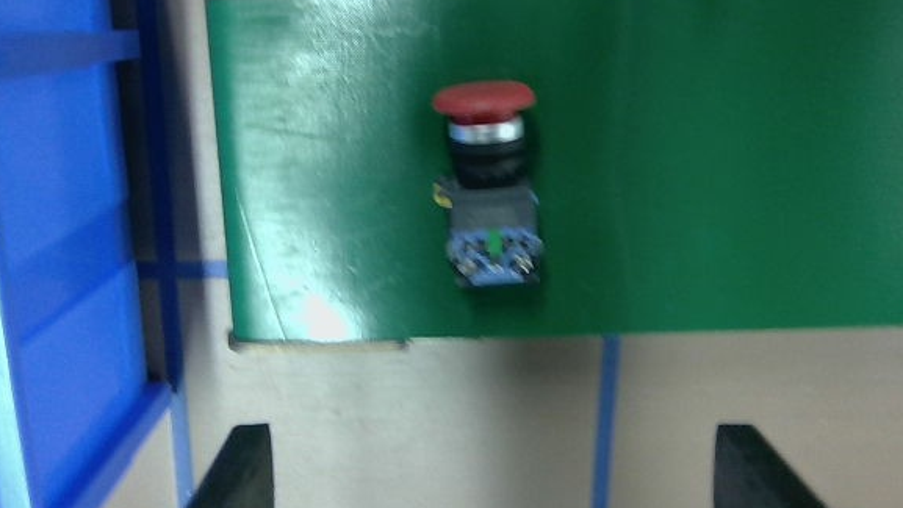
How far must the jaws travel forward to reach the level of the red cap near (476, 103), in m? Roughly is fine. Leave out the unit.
0.13
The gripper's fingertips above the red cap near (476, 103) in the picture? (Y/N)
N
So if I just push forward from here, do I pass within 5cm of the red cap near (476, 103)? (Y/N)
N
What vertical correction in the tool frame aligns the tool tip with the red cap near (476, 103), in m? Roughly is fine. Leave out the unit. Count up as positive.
0.07
